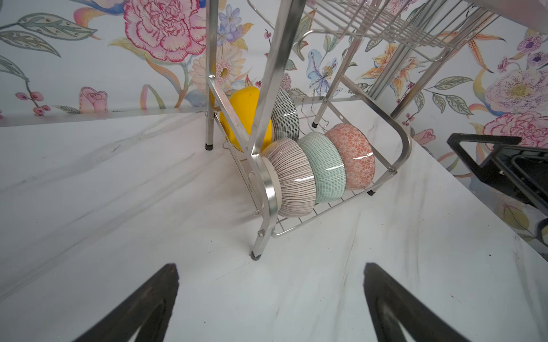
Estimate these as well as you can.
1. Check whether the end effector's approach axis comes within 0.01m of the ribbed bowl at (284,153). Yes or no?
No
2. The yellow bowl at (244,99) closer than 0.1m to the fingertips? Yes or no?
No
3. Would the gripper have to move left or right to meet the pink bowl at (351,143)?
right
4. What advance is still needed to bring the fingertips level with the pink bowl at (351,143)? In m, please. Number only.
0.219
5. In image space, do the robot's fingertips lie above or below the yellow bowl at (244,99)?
Below
